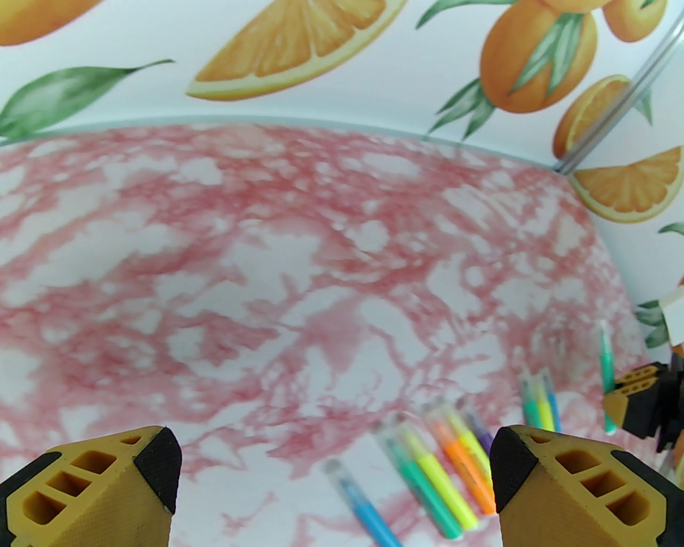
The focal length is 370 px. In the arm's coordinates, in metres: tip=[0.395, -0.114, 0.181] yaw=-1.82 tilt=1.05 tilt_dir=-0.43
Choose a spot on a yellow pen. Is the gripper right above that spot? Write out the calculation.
Yellow pen: pixel (426, 460)
Going straight down, the gripper lands at: (245, 459)
Gap right in the image ≈ 0.146 m
Gap up in the image ≈ -0.004 m
Image right, in the arm's axes = (cos(yaw), sin(yaw)) = (cos(-1.82), sin(-1.82)) = (-0.247, -0.969)
Image up, in the arm's axes = (-sin(yaw), cos(yaw)) = (0.969, -0.247)
Move = gap right * image right + gap up * image up = 0.146 * (-0.247, -0.969) + (-0.004) * (0.969, -0.247) = (-0.040, -0.140) m
Goal = tip + move = (0.395, -0.114) + (-0.040, -0.140) = (0.355, -0.254) m
Length of the move = sqrt((-0.040)^2 + (-0.140)^2) = 0.146 m
Lined up (within 0.02 m)? 0.146 >= 0.02, so no
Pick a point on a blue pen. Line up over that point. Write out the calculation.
Blue pen: pixel (345, 485)
Going straight down, the gripper lands at: (245, 459)
Gap right in the image ≈ 0.077 m
Gap up in the image ≈ -0.020 m
Image right, in the arm's axes = (cos(yaw), sin(yaw)) = (cos(-1.82), sin(-1.82)) = (-0.247, -0.969)
Image up, in the arm's axes = (-sin(yaw), cos(yaw)) = (0.969, -0.247)
Move = gap right * image right + gap up * image up = 0.077 * (-0.247, -0.969) + (-0.020) * (0.969, -0.247) = (-0.038, -0.070) m
Goal = tip + move = (0.395, -0.114) + (-0.038, -0.070) = (0.357, -0.184) m
Length of the move = sqrt((-0.038)^2 + (-0.070)^2) = 0.080 m
Lined up already (within 0.02 m)? 0.080 >= 0.02, so no
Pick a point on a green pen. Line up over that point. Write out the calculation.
Green pen: pixel (414, 477)
Going straight down, the gripper lands at: (245, 459)
Gap right in the image ≈ 0.133 m
Gap up in the image ≈ -0.019 m
Image right, in the arm's axes = (cos(yaw), sin(yaw)) = (cos(-1.82), sin(-1.82)) = (-0.247, -0.969)
Image up, in the arm's axes = (-sin(yaw), cos(yaw)) = (0.969, -0.247)
Move = gap right * image right + gap up * image up = 0.133 * (-0.247, -0.969) + (-0.019) * (0.969, -0.247) = (-0.051, -0.124) m
Goal = tip + move = (0.395, -0.114) + (-0.051, -0.124) = (0.344, -0.238) m
Length of the move = sqrt((-0.051)^2 + (-0.124)^2) = 0.134 m
Lined up already (within 0.02 m)? 0.134 >= 0.02, so no
